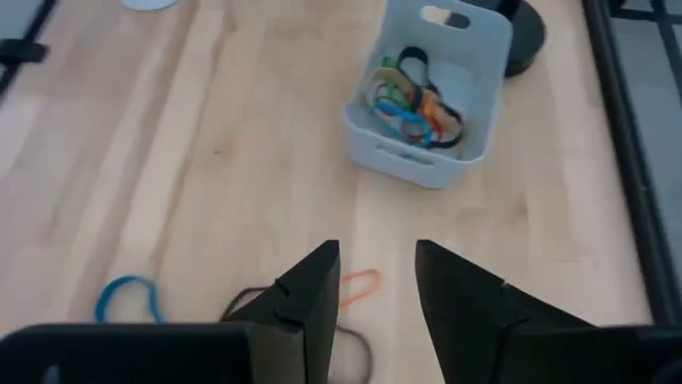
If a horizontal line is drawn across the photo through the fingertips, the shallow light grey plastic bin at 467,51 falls above it.
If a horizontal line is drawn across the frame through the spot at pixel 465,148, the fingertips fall below it.
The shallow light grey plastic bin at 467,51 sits 41.3 cm from the camera.
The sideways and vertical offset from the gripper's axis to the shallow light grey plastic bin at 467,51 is 13.9 cm right and 7.2 cm up.
